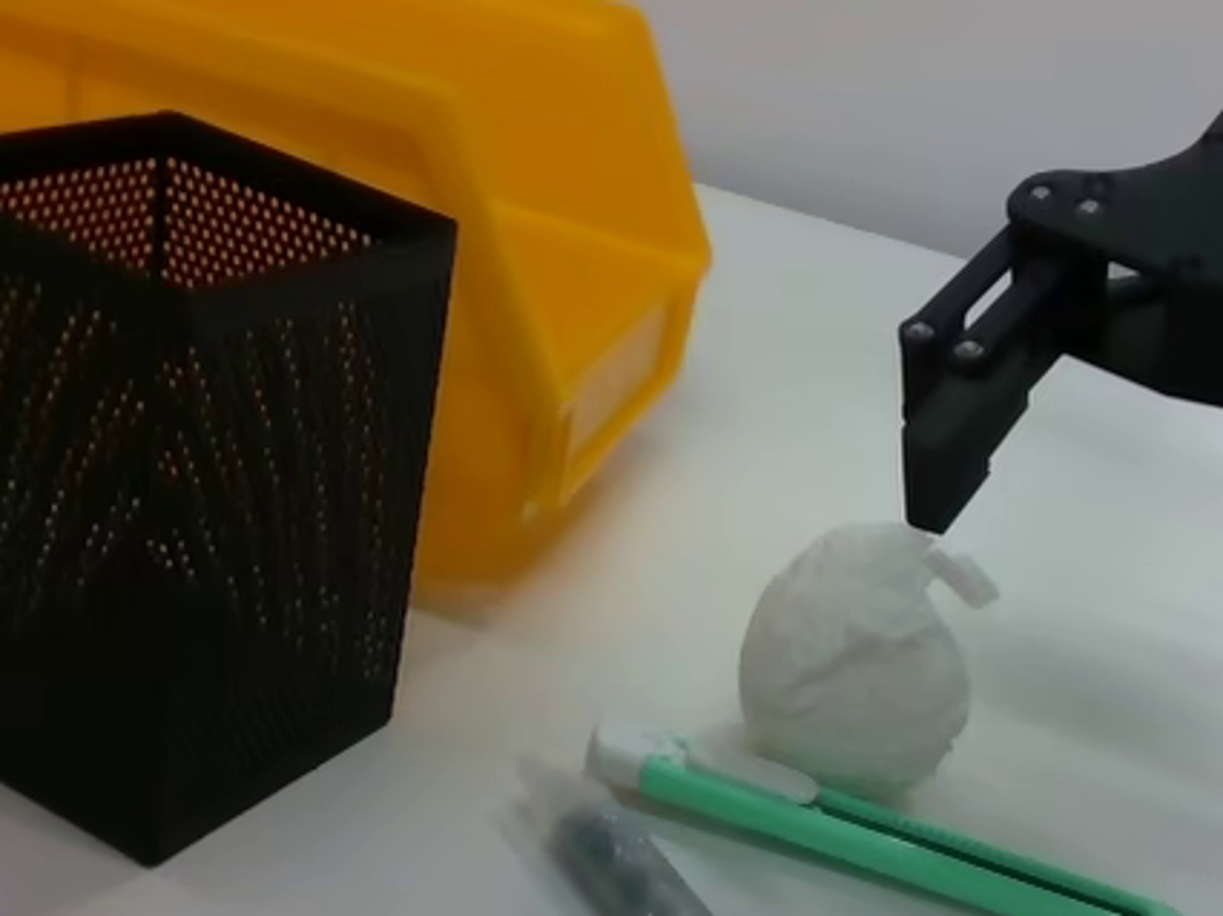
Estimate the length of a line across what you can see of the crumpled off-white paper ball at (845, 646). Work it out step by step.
Physical size ≈ 4.8 cm
Endpoints: (756, 611), (970, 696)
Size in the image = √((970 − 756)² + (696 − 611)²) = 230 px
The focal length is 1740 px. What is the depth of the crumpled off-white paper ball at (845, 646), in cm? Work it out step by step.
Depth = focal length × physical size / size in the image = 1740 × 4.8 / 230 = 36.3 cm
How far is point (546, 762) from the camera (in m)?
0.37
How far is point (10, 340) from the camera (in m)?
0.28
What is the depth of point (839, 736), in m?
0.36
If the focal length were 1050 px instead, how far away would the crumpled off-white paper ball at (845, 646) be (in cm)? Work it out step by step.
Depth = focal length × physical size / size in the image = 1050 × 4.8 / 230 = 21.9 cm
